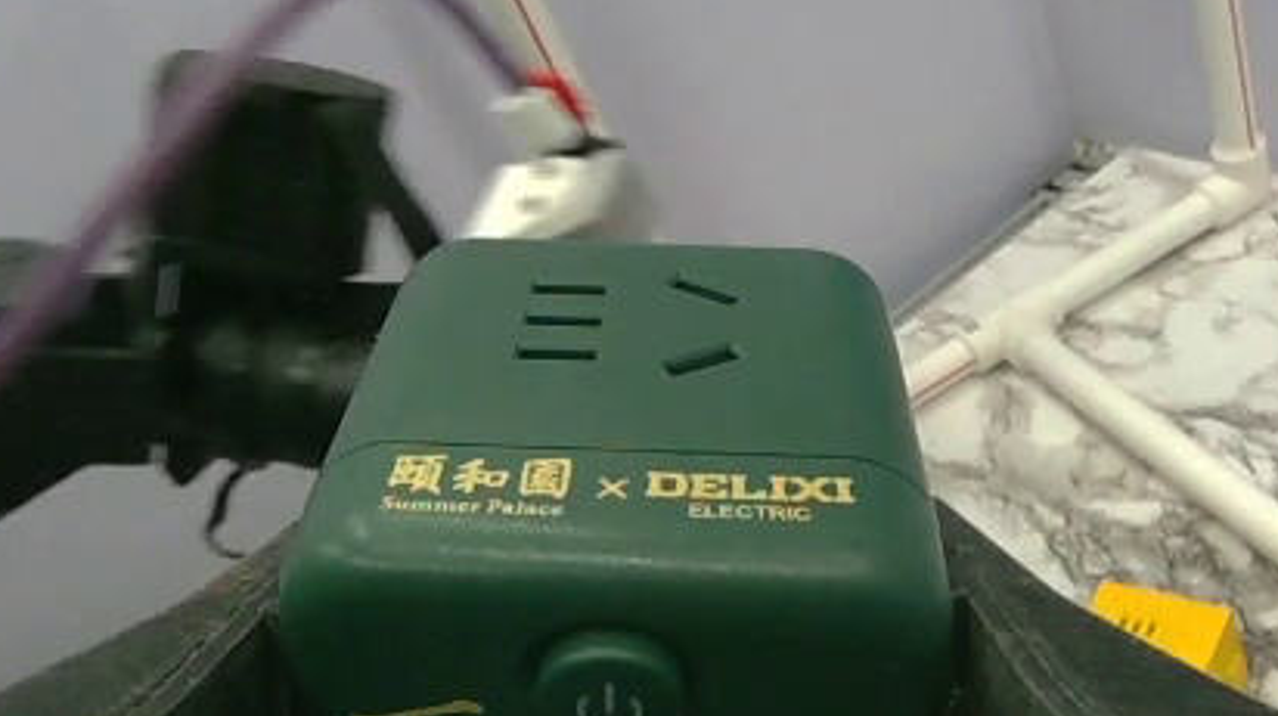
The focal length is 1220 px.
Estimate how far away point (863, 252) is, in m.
0.908
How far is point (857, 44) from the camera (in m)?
0.845
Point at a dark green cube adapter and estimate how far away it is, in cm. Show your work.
Pixel: (618, 599)
Edges: (283, 590), (949, 613)
Apparent span = √((949 - 283)² + (613 - 590)²) = 666 px
True span ≈ 5.2 cm
Distance from the camera = focal length · true span / apparent span = 1220 · 5.2 / 666 = 9.5 cm
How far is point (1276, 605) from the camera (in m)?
0.577
